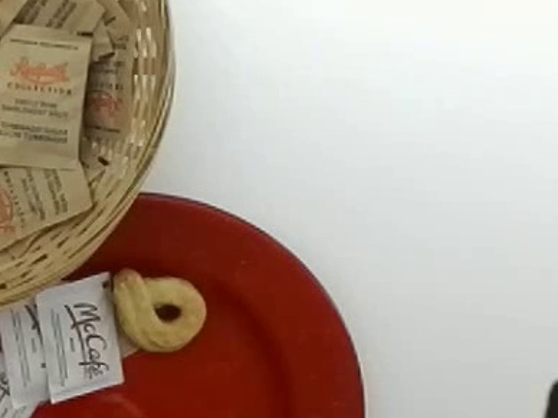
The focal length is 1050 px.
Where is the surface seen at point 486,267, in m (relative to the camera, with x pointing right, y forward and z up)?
(0.104, 0.582, -0.032)

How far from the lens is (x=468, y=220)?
0.575 m

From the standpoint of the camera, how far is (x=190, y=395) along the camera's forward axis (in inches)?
20.95

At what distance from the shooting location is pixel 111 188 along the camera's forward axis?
437 millimetres

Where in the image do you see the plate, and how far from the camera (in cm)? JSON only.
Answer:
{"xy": [295, 407], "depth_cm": 54.5}

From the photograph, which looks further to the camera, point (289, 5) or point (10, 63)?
point (289, 5)

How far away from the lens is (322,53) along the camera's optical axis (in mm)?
538

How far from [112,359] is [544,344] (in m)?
0.238

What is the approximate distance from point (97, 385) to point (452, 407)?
0.663 feet

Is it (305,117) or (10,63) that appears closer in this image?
(10,63)

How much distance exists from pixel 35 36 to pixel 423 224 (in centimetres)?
23.3

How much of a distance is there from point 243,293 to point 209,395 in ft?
0.186

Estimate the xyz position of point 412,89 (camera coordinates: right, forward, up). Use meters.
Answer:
(0.062, 0.555, 0.058)

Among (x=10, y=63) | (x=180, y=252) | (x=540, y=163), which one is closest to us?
(x=10, y=63)

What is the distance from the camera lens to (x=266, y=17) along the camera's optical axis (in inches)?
20.75

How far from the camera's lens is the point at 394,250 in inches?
22.32

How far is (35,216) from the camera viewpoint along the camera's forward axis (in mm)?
443

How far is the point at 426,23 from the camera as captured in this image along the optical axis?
551 millimetres
